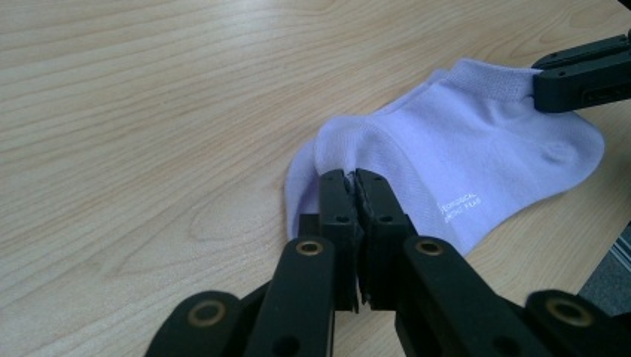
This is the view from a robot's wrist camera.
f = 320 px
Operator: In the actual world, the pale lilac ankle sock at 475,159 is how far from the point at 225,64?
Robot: approximately 149 millimetres
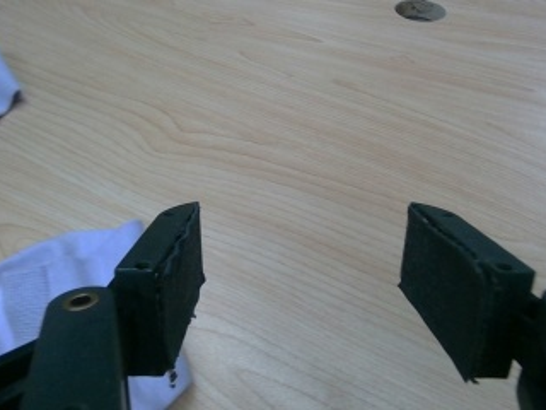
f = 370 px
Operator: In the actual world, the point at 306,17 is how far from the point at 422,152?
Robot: approximately 204 millimetres
